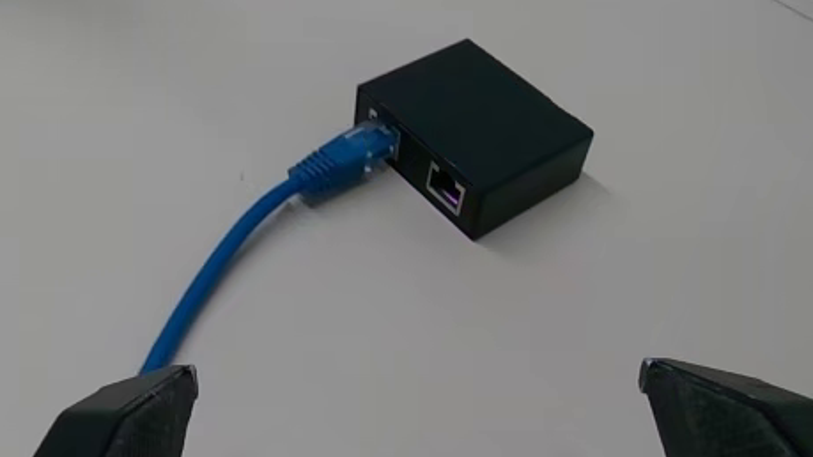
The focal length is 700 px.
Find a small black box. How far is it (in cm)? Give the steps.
Location: (487, 149)
Opposite edges: (405, 68), (545, 198)
Apparent size = √((545 − 405)² + (198 − 68)²) = 191 px
Physical size ≈ 5.5 cm
Depth = focal length × physical size / apparent size = 700 × 5.5 / 191 = 20.2 cm
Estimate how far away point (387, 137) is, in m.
0.193
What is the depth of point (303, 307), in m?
0.176
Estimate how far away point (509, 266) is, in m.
0.189
